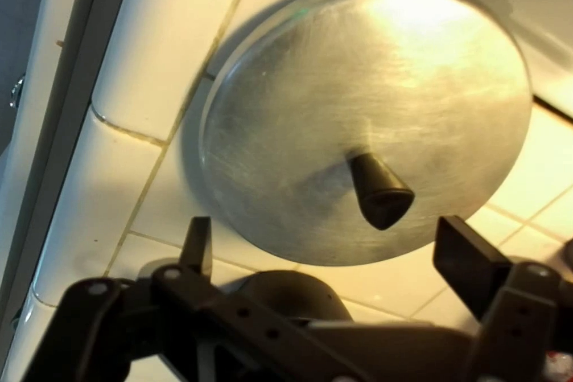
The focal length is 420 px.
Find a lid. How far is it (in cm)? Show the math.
Location: (364, 124)
Edge pixels: (224, 214), (502, 26)
Size in pixels = sqrt((502 - 224)^2 + (214 - 26)^2) = 336 px
Actual size: about 14.3 cm
Distance = focal length * actual size / size in pixels = 420 * 14.3 / 336 = 17.9 cm
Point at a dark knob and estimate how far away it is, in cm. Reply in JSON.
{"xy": [384, 194], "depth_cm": 16.7}
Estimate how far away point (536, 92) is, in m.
0.208
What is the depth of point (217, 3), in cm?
17.0
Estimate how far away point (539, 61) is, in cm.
19.9
